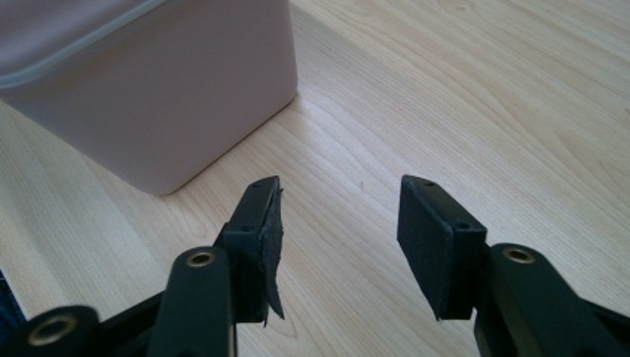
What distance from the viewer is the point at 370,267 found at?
20.9 centimetres

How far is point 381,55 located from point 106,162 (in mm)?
226

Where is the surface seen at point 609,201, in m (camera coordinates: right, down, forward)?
(0.202, 0.016, 0.220)

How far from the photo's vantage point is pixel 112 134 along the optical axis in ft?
0.55

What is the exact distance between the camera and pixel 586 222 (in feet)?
0.70

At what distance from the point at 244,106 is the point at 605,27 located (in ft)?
1.05

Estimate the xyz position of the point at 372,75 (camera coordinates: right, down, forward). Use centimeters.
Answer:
(4.9, -8.8, 27.5)

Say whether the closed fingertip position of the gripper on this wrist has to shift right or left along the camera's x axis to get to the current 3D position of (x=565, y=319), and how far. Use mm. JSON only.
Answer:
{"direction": "right", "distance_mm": 31}

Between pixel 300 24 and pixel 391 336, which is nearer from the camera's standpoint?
pixel 391 336

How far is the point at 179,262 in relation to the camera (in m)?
0.07

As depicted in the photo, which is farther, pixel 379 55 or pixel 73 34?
pixel 379 55

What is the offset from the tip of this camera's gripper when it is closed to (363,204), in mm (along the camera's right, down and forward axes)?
(25, 12, 115)

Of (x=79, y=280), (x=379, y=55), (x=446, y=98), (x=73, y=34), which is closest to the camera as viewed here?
(x=73, y=34)

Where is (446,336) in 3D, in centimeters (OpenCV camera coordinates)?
(7.8, 9.4, 19.0)

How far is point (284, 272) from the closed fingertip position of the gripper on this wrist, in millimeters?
116

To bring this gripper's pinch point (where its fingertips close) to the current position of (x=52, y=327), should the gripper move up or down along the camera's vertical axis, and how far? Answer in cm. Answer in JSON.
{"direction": "down", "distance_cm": 1.8}

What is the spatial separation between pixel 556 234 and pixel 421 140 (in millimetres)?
108

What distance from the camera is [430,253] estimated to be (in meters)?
0.08

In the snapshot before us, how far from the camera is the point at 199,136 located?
211mm

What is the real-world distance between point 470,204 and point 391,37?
0.17 metres

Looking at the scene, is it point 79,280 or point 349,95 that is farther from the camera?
point 349,95

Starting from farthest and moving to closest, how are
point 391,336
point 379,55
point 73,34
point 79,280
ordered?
1. point 379,55
2. point 79,280
3. point 391,336
4. point 73,34

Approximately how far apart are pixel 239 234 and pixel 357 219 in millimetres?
159

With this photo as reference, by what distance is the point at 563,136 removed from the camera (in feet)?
0.79

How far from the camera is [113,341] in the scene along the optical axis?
0.194 ft

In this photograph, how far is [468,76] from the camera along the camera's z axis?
0.882 ft

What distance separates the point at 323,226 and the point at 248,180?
6.5 centimetres
